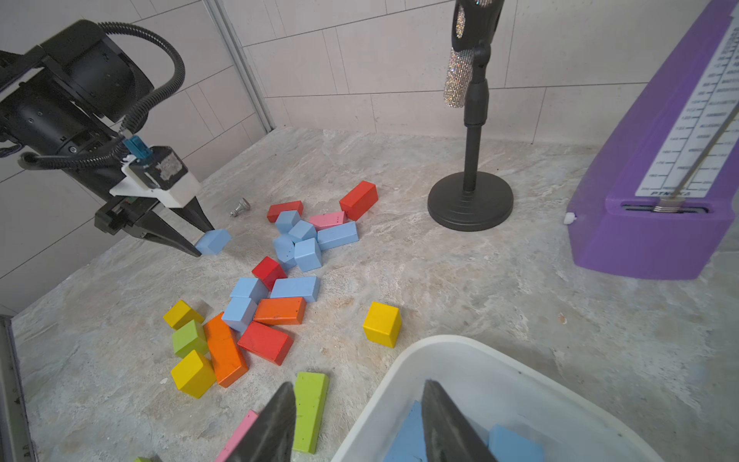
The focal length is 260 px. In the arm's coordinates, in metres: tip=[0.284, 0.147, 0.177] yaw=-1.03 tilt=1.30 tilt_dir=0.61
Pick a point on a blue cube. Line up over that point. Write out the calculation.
Blue cube: at (309, 262)
Where the gripper would land: below the image
Error right in the image ≈ -0.110 m
Error up in the image ≈ 0.220 m
Image right, in the arm's axes = (cos(yaw), sin(yaw)) = (cos(-1.03), sin(-1.03)) = (0.515, -0.857)
Image up, in the arm's axes = (-sin(yaw), cos(yaw)) = (0.857, 0.515)
Move = error right * image right + error up * image up = -0.110 * (0.515, -0.857) + 0.220 * (0.857, 0.515) = (0.132, 0.208) m
Target = tip + move = (0.284, 0.147) + (0.132, 0.208) = (0.416, 0.355) m
Distance to move = sqrt(0.132^2 + 0.208^2) = 0.246 m
Lined up before moving (within 0.02 m)? 0.246 >= 0.02, so no
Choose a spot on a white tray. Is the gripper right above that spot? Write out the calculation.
White tray: at (499, 392)
Where the gripper would land: below the image
Error right in the image ≈ 0.080 m
Error up in the image ≈ 0.043 m
Image right, in the arm's axes = (cos(yaw), sin(yaw)) = (cos(-1.03), sin(-1.03)) = (0.515, -0.857)
Image up, in the arm's axes = (-sin(yaw), cos(yaw)) = (0.857, 0.515)
Move = error right * image right + error up * image up = 0.080 * (0.515, -0.857) + 0.043 * (0.857, 0.515) = (0.078, -0.046) m
Target = tip + move = (0.284, 0.147) + (0.078, -0.046) = (0.362, 0.101) m
Distance to move = sqrt(0.078^2 + (-0.046)^2) = 0.091 m
Lined up (within 0.02 m)? 0.091 >= 0.02, so no
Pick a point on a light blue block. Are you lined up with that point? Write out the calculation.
Light blue block: at (288, 287)
Where the gripper would land: below the image
Error right in the image ≈ -0.134 m
Error up in the image ≈ 0.183 m
Image right, in the arm's axes = (cos(yaw), sin(yaw)) = (cos(-1.03), sin(-1.03)) = (0.515, -0.857)
Image up, in the arm's axes = (-sin(yaw), cos(yaw)) = (0.857, 0.515)
Move = error right * image right + error up * image up = -0.134 * (0.515, -0.857) + 0.183 * (0.857, 0.515) = (0.088, 0.209) m
Target = tip + move = (0.284, 0.147) + (0.088, 0.209) = (0.372, 0.356) m
Distance to move = sqrt(0.088^2 + 0.209^2) = 0.227 m
Lined up (within 0.02 m)? 0.227 >= 0.02, so no
